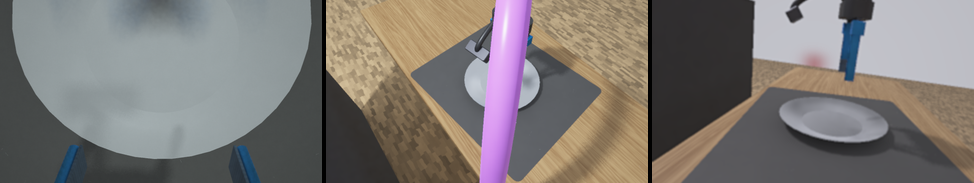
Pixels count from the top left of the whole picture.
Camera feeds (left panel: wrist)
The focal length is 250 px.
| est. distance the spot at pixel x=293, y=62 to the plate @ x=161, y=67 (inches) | 4.8 |
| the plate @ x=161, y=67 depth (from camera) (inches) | 9.8 |
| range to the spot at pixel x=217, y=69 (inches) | 9.8 |
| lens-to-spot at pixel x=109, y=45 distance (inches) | 9.2 |
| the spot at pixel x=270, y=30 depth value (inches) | 8.6 |
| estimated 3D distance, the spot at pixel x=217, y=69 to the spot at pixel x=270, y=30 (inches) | 2.3 |
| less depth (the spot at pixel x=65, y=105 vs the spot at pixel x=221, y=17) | spot at pixel x=221, y=17 |
